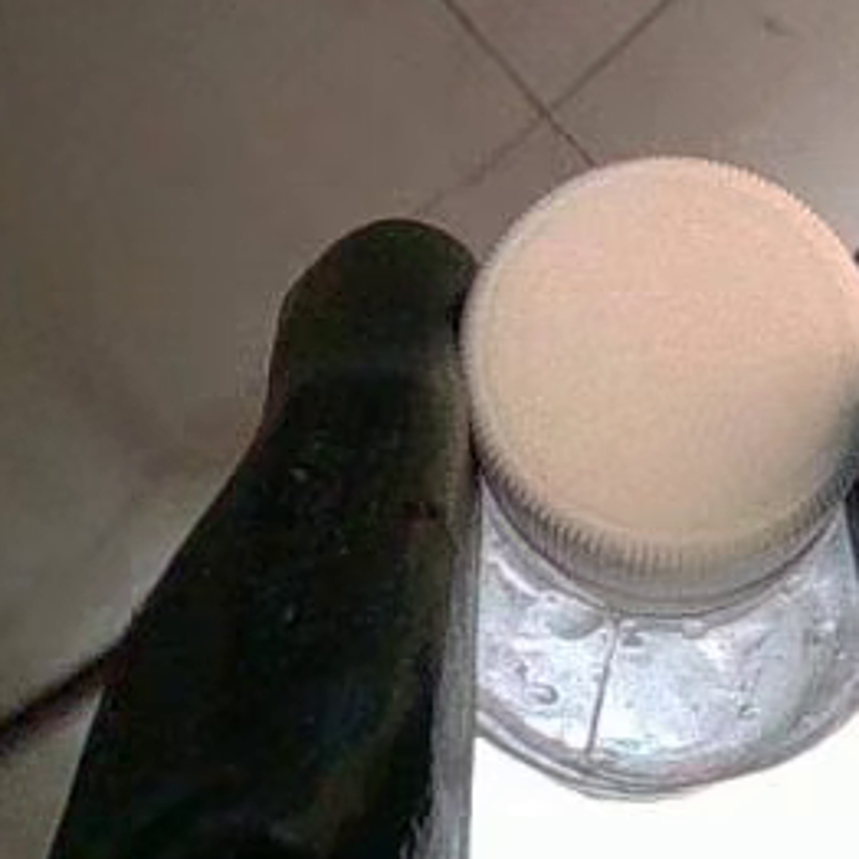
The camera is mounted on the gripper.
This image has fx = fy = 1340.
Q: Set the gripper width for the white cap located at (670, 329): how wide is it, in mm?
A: 27 millimetres
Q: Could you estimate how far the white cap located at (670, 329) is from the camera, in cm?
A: 8.5 centimetres
